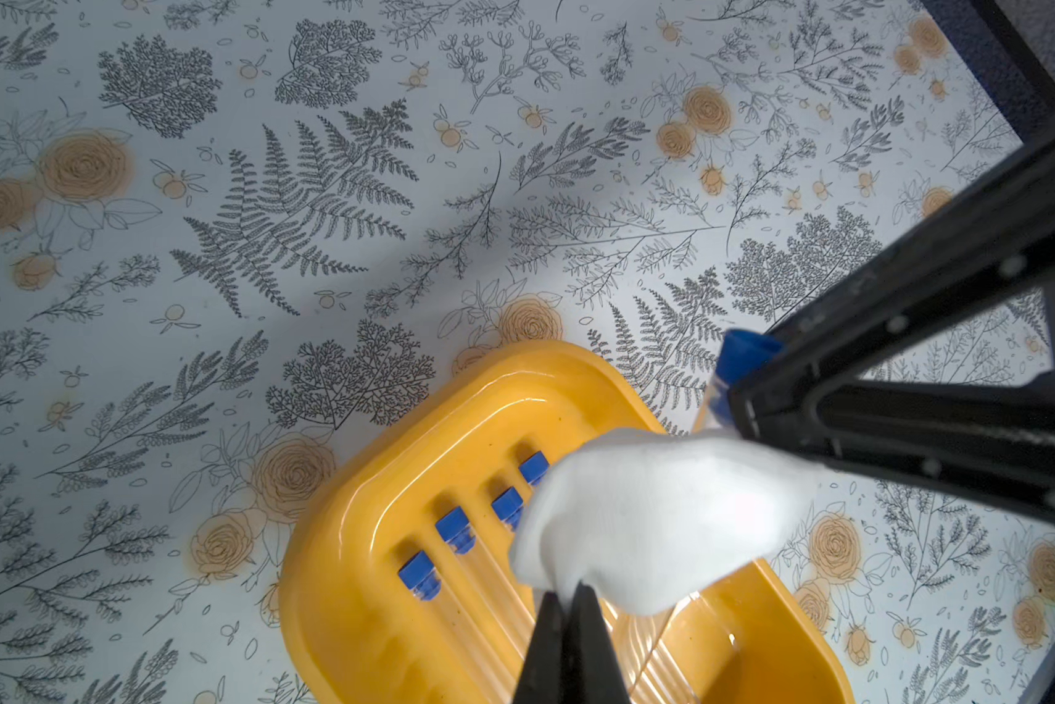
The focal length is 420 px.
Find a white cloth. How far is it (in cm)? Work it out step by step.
Pixel: (662, 498)
Edge pixels: (521, 520), (795, 524)
Size in pixels = √((795 − 521)² + (524 − 520)²) = 274 px
Actual size ≈ 6.0 cm
Depth = focal length × actual size ÷ size in pixels = 420 × 6.0 ÷ 274 = 9.2 cm
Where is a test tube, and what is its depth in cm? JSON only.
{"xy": [477, 559], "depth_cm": 22.0}
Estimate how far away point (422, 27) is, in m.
0.280
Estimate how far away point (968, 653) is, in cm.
27.6
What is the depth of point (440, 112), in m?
0.271
